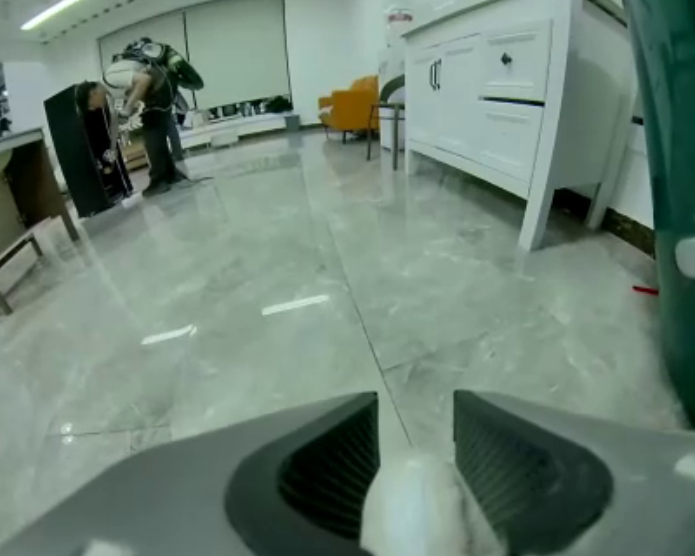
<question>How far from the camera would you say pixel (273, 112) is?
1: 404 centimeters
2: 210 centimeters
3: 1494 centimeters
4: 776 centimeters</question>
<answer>1</answer>
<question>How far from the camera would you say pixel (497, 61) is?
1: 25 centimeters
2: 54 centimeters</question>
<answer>2</answer>
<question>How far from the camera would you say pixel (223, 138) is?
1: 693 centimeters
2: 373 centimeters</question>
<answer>2</answer>
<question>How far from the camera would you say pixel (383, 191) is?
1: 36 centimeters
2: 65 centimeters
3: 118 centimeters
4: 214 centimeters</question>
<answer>3</answer>
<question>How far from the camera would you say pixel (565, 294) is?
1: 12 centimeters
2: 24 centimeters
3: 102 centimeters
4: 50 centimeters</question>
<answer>4</answer>
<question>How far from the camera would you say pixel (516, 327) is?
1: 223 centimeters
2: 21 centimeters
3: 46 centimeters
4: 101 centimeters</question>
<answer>3</answer>
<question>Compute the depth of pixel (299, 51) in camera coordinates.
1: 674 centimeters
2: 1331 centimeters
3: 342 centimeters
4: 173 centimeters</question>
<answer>3</answer>
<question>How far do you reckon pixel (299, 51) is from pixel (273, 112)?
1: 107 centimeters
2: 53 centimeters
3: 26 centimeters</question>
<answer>1</answer>
